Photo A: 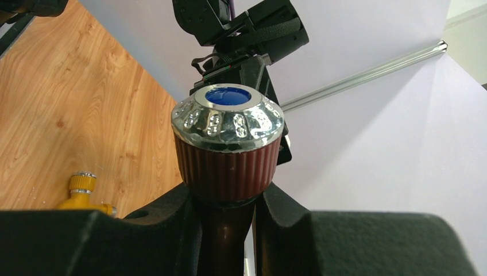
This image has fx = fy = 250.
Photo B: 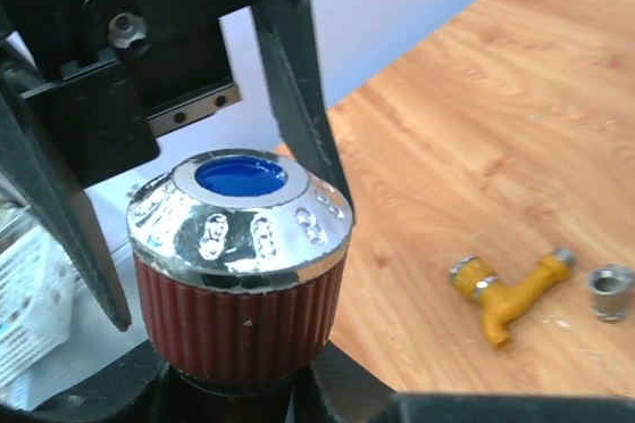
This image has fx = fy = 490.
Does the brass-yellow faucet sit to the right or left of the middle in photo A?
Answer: left
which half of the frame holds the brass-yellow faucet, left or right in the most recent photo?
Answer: right
